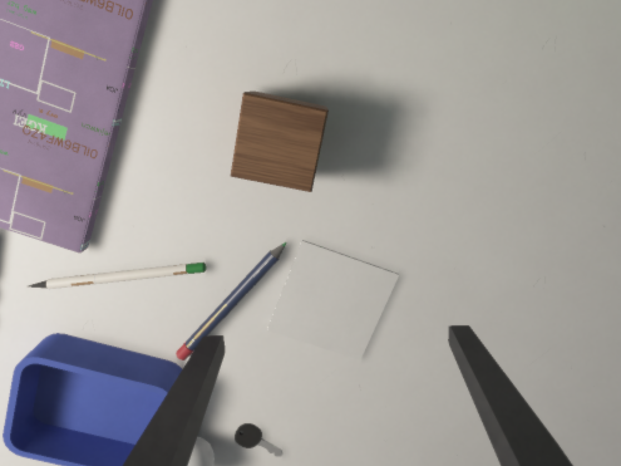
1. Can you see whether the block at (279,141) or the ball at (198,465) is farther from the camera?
The ball
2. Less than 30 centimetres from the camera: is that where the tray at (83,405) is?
No
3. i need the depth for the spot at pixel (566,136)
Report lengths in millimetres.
Approx. 339 millimetres
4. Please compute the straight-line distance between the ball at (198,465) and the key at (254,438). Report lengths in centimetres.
Approx. 5.1 centimetres
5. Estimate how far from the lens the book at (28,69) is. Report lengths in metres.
Approx. 0.316 metres
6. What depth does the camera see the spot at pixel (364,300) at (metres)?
Approx. 0.380 metres
